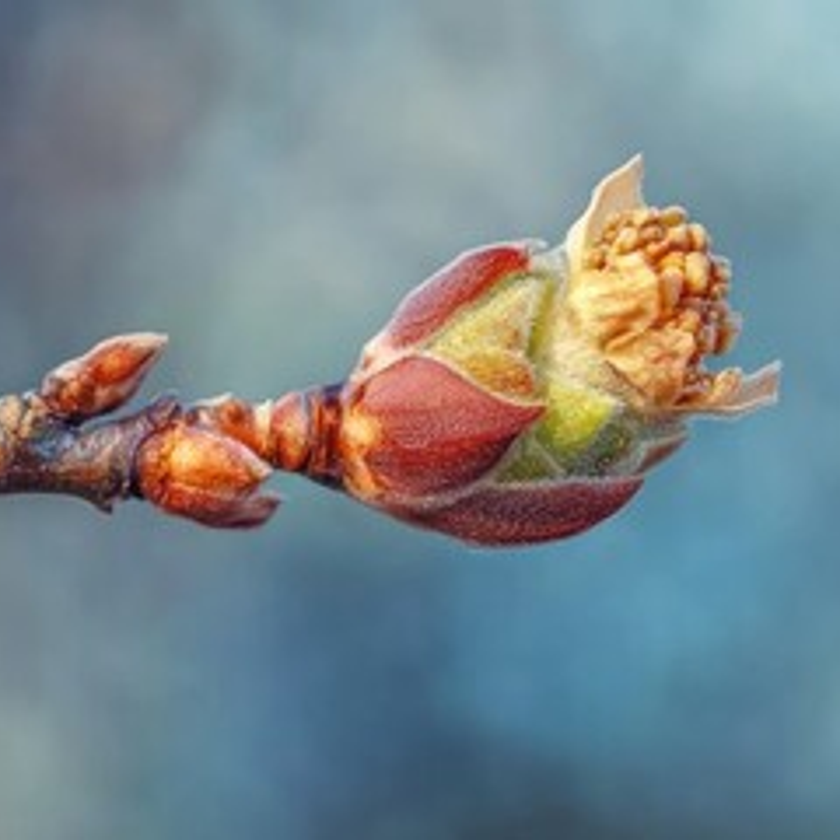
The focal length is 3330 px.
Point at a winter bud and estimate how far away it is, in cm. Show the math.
Pixel: (544, 376)
Edges: (351, 491), (726, 267)
Span in the image = sqrt((726 - 351)^2 + (491 - 267)^2) = 437 px
Real span ≈ 2.1 cm
Distance from the camera = focal length * real span / span in the image = 3330 * 2.1 / 437 = 16.0 cm
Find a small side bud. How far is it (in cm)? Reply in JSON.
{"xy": [204, 477], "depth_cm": 15.7}
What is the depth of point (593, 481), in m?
0.155
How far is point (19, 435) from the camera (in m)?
0.155
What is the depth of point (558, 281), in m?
0.159
